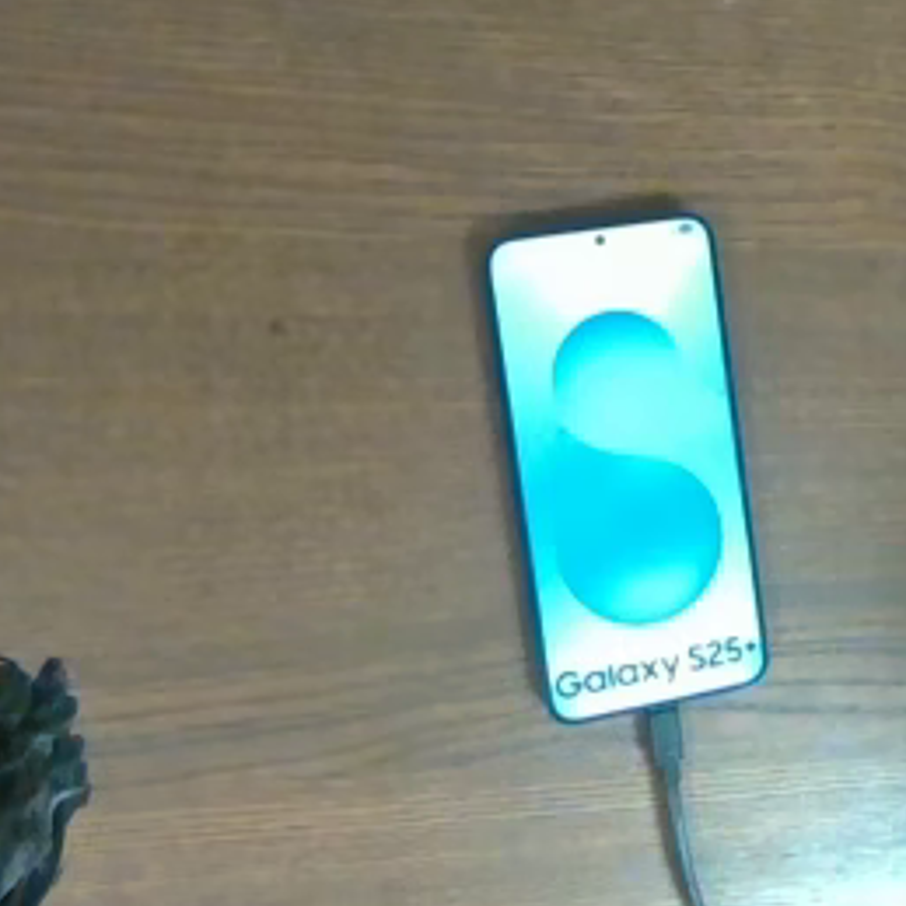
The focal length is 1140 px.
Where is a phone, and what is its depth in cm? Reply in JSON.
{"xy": [599, 288], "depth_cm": 36.3}
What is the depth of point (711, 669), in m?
0.375
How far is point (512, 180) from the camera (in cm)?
36.6
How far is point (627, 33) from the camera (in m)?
0.374
